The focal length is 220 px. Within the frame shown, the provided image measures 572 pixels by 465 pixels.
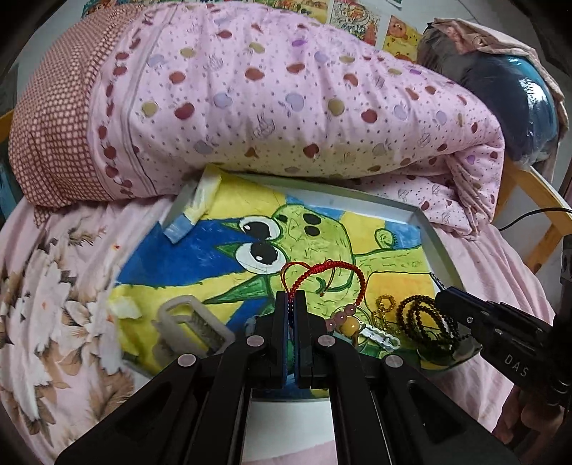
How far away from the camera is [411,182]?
0.328m

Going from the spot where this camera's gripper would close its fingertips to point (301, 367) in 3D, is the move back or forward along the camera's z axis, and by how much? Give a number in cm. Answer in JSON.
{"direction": "back", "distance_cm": 6.2}

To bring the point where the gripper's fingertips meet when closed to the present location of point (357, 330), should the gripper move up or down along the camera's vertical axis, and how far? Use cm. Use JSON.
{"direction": "down", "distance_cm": 4.2}

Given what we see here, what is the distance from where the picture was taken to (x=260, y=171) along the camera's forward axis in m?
0.269

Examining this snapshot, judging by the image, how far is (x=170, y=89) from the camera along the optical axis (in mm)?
158

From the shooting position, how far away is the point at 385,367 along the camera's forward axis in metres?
0.062

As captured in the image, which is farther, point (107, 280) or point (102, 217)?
point (102, 217)

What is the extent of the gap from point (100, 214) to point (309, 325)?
32.1 cm

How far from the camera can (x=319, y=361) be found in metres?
0.072

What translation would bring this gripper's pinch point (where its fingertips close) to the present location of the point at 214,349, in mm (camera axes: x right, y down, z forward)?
(-51, 42, 6)

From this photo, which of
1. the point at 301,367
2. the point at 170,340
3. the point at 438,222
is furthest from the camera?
the point at 438,222

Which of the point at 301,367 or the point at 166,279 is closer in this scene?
the point at 301,367

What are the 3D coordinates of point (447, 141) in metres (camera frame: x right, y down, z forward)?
(0.219, -0.136, 0.218)

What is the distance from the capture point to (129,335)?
0.116 meters

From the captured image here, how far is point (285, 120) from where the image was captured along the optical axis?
7.41 inches

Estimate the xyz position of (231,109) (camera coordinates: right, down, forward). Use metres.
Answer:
(-0.053, -0.123, 0.175)

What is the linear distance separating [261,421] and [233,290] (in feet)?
0.398

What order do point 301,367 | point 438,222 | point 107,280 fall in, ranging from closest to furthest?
point 301,367, point 107,280, point 438,222

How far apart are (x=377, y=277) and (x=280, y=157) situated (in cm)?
17.5

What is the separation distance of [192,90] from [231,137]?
0.067 m

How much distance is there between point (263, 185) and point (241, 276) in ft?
0.439

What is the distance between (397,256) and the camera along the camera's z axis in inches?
10.56

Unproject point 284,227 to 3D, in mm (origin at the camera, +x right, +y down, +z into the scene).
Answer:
(-3, -17, 269)

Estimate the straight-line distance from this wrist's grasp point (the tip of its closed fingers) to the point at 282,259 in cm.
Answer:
10.6

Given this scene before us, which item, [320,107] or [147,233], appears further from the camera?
[320,107]

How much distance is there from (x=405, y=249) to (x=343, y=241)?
99 mm

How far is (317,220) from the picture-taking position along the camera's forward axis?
28.7 centimetres
